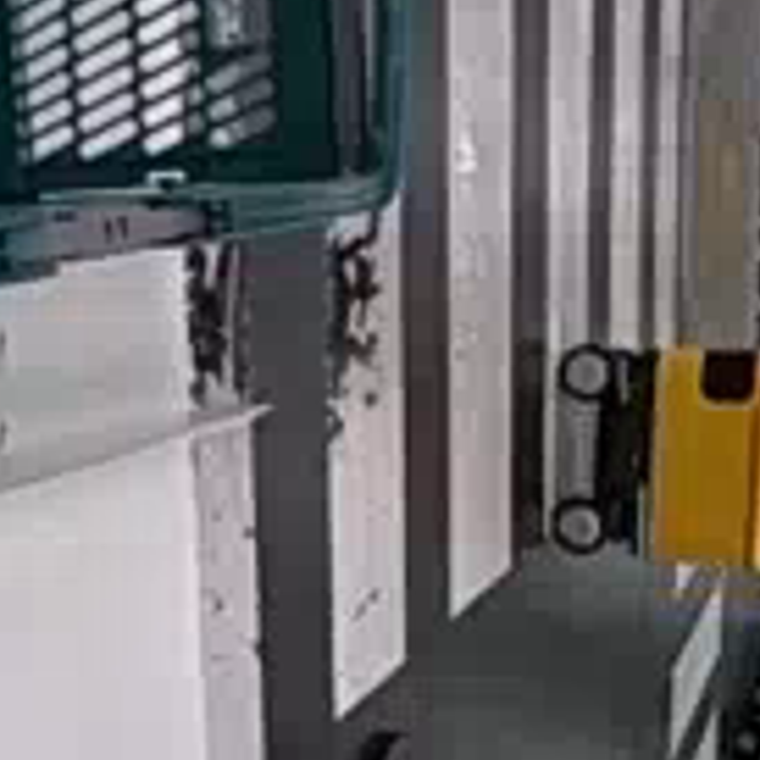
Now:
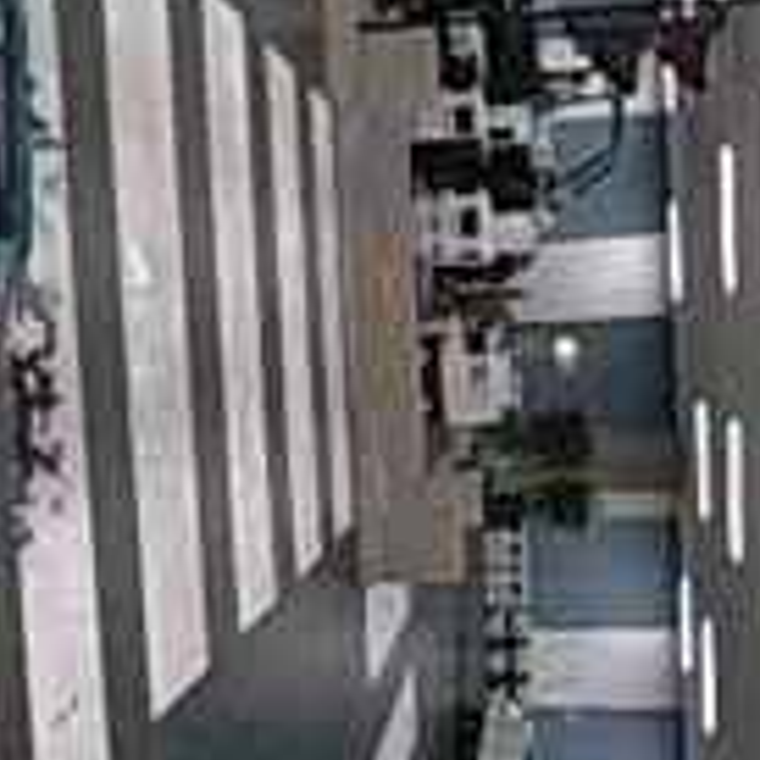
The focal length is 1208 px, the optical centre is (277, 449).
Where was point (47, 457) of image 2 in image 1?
[361, 348]
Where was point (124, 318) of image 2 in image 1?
[449, 209]
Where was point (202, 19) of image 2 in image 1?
out of view
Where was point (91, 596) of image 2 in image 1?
[397, 490]
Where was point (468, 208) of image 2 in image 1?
out of view
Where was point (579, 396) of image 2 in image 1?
out of view
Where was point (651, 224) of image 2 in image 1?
out of view
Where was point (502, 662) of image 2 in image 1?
out of view
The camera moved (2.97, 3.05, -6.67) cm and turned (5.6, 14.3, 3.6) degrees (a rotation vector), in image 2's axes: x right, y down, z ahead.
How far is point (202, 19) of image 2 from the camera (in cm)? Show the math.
Same point in image 1: out of view, so can't triangulate
Depth: about 404.5 cm
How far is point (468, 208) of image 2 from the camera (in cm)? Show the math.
Same point in image 1: out of view, so can't triangulate
Depth: about 913.7 cm
